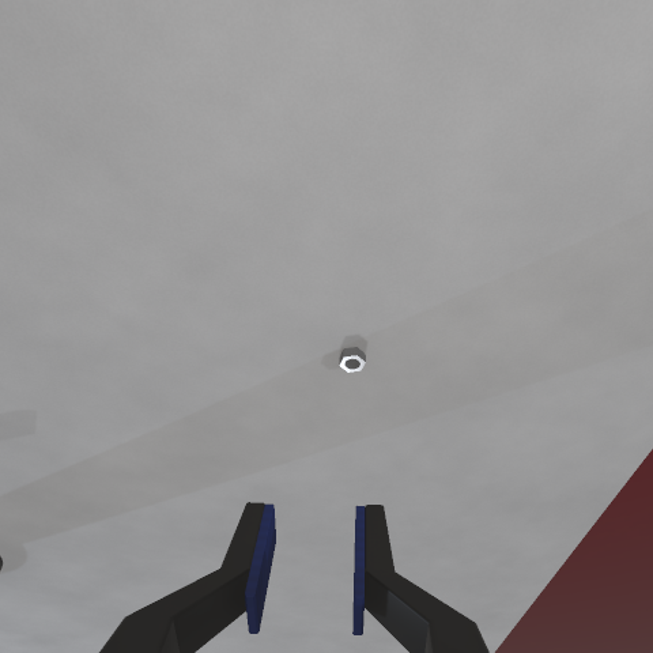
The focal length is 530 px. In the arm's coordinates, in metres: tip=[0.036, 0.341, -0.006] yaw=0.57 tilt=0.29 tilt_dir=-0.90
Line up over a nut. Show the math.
Nut: at (355, 355)
Where the gripper would land: (326, 307)
Gap right in the image ≈ 0.012 m
Gap up in the image ≈ -0.021 m
Image right, in the arm's axes = (cos(yaw), sin(yaw)) = (cos(0.57), sin(0.57)) = (0.842, 0.540)
Image up, in the arm's axes = (-sin(yaw), cos(yaw)) = (-0.540, 0.842)
Move = gap right · image right + gap up · image up = 0.012 · (0.842, 0.540) + (-0.021) · (-0.540, 0.842) = (0.021, -0.011) m
Goal = tip + move = (0.036, 0.341) + (0.021, -0.011) = (0.057, 0.330) m
Length of the move = √(0.021² + (-0.011)²) = 0.024 m
Lined up to begin with (within 0.02 m)? 0.024 ≥ 0.02, so no
